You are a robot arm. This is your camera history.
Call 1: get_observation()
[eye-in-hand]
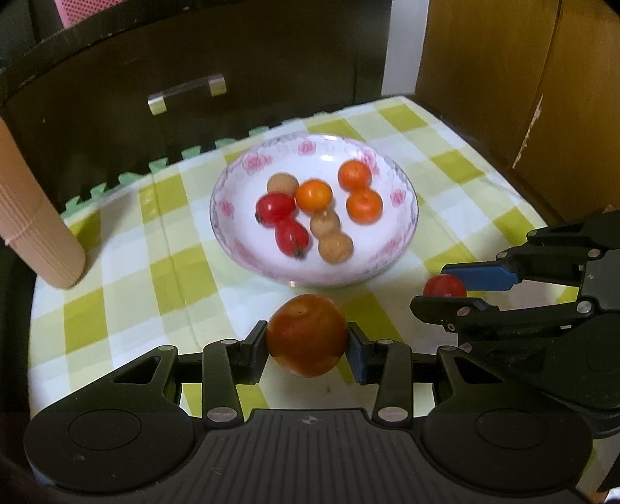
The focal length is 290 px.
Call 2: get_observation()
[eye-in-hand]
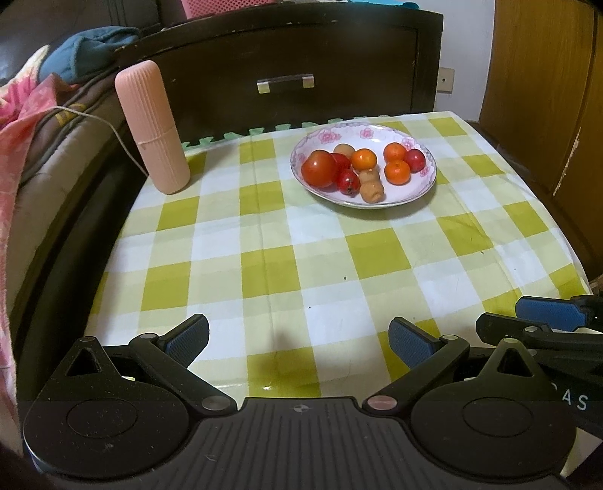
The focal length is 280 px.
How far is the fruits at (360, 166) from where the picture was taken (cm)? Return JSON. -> {"estimate_cm": 33.0}
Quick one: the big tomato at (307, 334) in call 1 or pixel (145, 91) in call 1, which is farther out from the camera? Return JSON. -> {"estimate": "pixel (145, 91) in call 1"}
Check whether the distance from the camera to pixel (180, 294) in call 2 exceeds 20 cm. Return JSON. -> {"estimate": true}
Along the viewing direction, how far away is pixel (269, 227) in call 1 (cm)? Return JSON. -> {"estimate_cm": 26.0}
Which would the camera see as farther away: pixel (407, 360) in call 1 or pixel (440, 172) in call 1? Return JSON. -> {"estimate": "pixel (440, 172) in call 1"}
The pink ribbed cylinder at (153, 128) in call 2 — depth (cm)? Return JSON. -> {"estimate_cm": 28.5}
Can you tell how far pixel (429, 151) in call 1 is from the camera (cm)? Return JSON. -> {"estimate_cm": 33.2}
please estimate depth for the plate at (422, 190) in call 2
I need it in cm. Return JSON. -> {"estimate_cm": 29.0}
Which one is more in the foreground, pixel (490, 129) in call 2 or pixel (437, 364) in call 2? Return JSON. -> {"estimate": "pixel (437, 364) in call 2"}
